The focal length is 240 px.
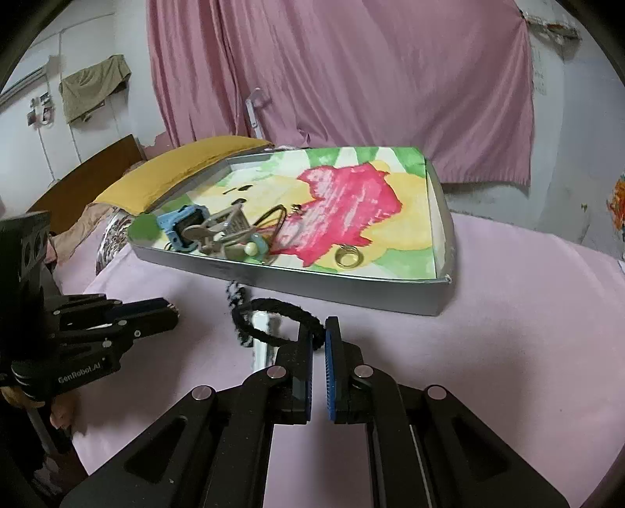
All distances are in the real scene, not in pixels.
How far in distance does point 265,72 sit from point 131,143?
1.777 m

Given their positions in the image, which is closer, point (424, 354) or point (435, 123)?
point (424, 354)

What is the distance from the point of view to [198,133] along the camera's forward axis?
1.483 meters

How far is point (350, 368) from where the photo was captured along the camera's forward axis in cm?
8.1

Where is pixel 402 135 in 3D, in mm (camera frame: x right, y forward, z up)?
(448, 1029, 646)

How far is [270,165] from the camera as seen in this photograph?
37.1 cm

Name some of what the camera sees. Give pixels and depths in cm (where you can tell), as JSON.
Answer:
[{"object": "tray", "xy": [352, 289], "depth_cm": 14.8}, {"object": "black hair tie", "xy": [274, 317]}]

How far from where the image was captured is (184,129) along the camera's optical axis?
1.492 m

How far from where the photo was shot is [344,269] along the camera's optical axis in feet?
0.622

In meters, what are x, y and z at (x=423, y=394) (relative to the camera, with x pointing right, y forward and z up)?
(0.036, 0.064, -0.043)

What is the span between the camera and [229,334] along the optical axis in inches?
6.40

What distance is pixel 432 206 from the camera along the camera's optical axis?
230mm

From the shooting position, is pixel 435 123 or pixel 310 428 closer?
pixel 310 428

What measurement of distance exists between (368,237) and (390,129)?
3.620 feet

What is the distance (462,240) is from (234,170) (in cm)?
38.3

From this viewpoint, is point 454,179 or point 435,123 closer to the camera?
point 435,123

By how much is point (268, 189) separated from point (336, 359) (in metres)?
0.289

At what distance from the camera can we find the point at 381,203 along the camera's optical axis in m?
0.260
